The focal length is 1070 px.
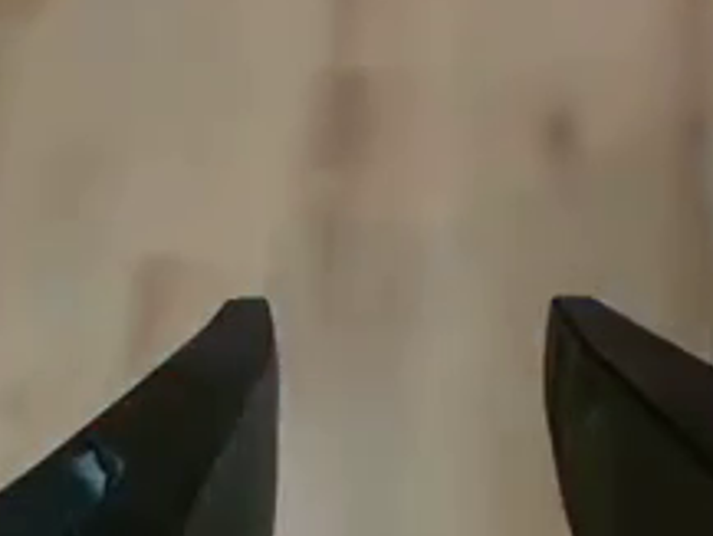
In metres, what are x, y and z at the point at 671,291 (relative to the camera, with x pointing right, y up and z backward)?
(0.091, -0.006, -0.314)

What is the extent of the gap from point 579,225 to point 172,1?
5.93 inches

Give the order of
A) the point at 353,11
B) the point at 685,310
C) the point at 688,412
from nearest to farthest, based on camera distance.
1. the point at 688,412
2. the point at 685,310
3. the point at 353,11

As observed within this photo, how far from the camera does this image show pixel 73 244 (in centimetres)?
33.1

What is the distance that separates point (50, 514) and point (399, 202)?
0.873 ft

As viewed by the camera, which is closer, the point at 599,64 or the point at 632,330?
the point at 632,330

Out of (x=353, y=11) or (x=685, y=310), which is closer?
(x=685, y=310)

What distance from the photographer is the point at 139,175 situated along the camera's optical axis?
1.098ft

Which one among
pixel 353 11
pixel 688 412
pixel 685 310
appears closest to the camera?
pixel 688 412

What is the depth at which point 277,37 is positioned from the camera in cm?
34.2

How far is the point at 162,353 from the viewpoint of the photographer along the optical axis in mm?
321

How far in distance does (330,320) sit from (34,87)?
0.411 ft

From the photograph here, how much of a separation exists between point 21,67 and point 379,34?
11.9 centimetres

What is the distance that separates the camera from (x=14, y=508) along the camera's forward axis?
6.6 cm

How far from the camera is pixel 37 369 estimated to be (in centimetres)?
32.3

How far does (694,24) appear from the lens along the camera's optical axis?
0.332 meters

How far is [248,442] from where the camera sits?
0.081 meters

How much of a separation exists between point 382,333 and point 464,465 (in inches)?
1.73

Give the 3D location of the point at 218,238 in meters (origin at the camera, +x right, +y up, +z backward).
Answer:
(-0.042, 0.010, -0.328)

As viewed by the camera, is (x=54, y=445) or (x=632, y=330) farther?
(x=54, y=445)

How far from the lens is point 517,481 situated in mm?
305

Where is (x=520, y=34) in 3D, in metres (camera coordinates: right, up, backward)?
(0.052, 0.074, -0.336)

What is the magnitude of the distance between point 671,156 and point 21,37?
0.699ft
